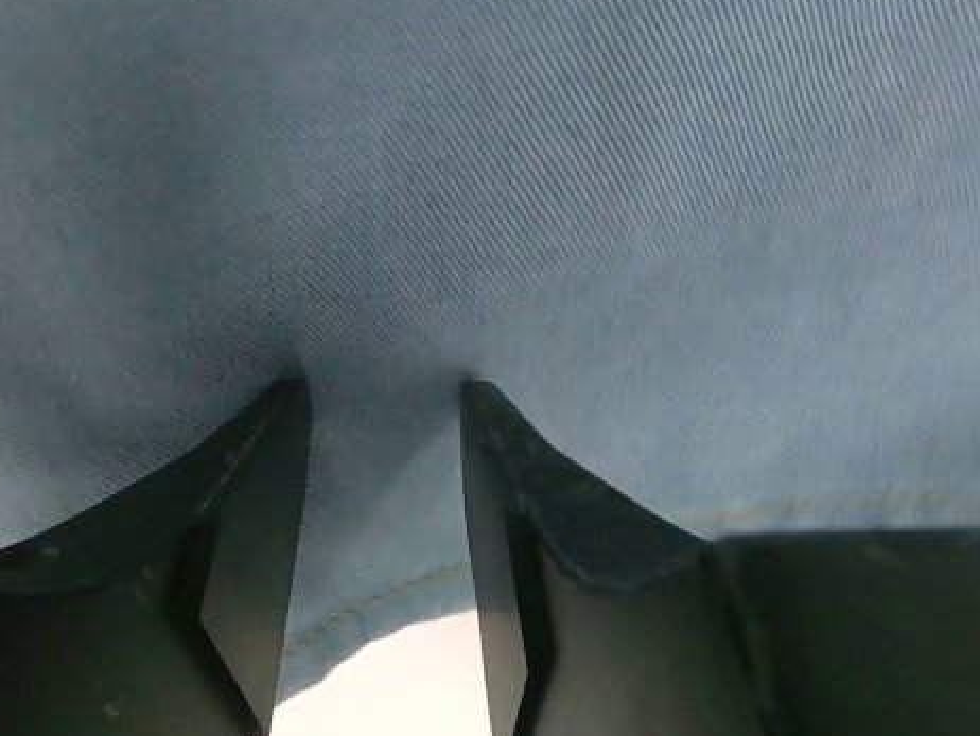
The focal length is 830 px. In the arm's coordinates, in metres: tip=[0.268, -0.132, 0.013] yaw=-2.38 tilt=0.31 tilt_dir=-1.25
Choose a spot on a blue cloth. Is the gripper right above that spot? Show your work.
Blue cloth: at (471, 60)
Spot straight below the gripper: (380, 391)
Error right in the image ≈ 0.015 m
Error up in the image ≈ 0.059 m
Image right, in the arm's axes = (cos(yaw), sin(yaw)) = (cos(-2.38), sin(-2.38)) = (-0.724, -0.690)
Image up, in the arm's axes = (-sin(yaw), cos(yaw)) = (0.690, -0.724)
Move = error right * image right + error up * image up = 0.015 * (-0.724, -0.690) + 0.059 * (0.690, -0.724) = (0.030, -0.053) m
Target = tip + move = (0.268, -0.132) + (0.030, -0.053) = (0.298, -0.185) m
Distance to move = sqrt(0.030^2 + (-0.053)^2) = 0.061 m
Lined up (within 0.02 m)? 0.061 >= 0.02, so no
